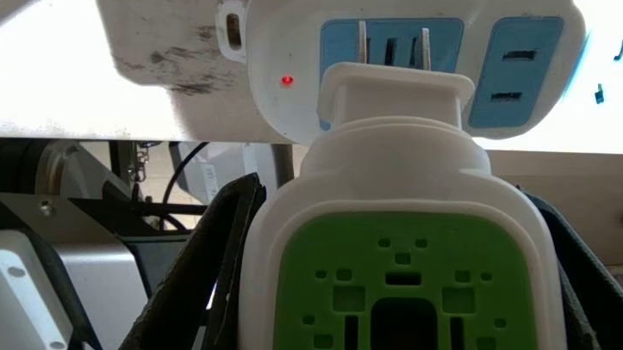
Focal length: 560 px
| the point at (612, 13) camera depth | 15.1 cm |
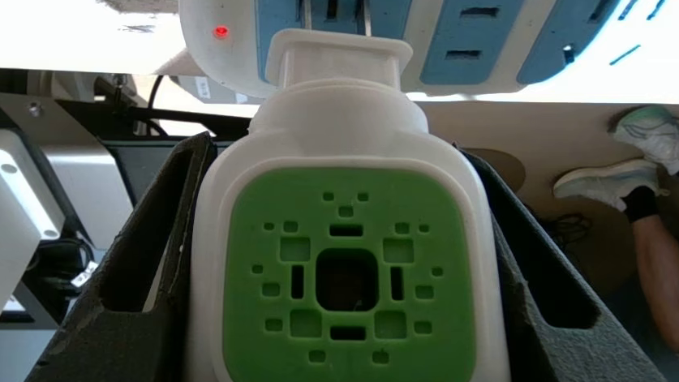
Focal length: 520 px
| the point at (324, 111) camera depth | 9.8 cm |
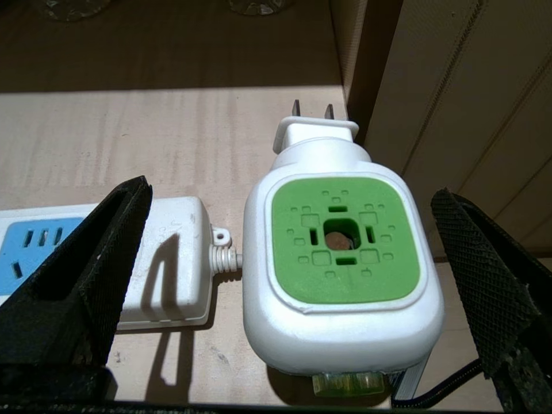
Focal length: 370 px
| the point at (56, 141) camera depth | 23.7 cm |
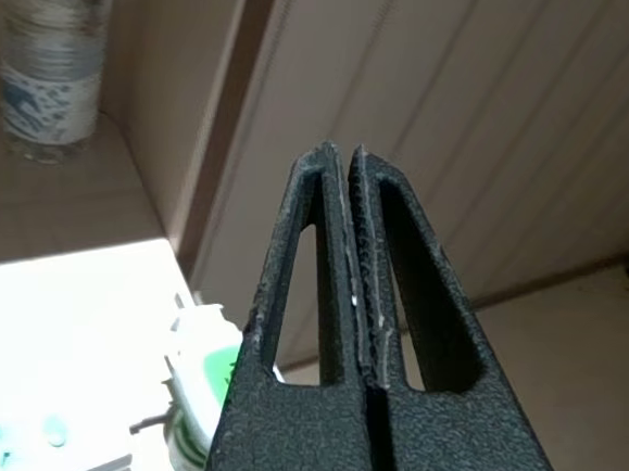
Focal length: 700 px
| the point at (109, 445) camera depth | 38.9 cm |
